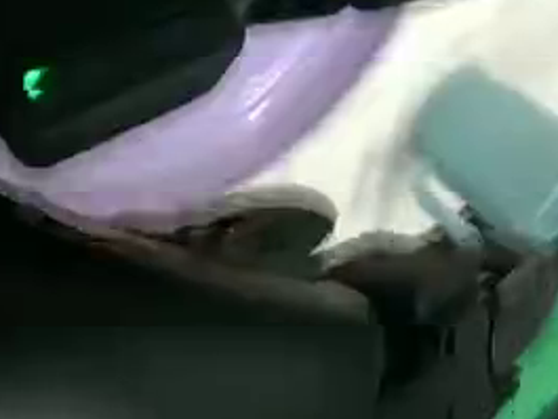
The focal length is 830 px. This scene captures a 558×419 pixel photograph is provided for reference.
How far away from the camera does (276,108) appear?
341mm

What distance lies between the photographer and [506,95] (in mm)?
463

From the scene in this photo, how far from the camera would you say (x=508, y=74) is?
0.53m

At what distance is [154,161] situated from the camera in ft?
1.04

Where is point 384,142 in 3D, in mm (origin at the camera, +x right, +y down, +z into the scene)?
(60, -38, 465)

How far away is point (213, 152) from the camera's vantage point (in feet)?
1.09

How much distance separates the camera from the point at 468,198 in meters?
0.46

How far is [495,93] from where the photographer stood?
0.46 meters

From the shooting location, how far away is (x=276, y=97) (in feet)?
1.12

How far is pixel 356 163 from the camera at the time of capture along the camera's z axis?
455 mm

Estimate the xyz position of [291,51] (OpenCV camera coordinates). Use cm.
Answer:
(0.5, -6.5, 33.6)
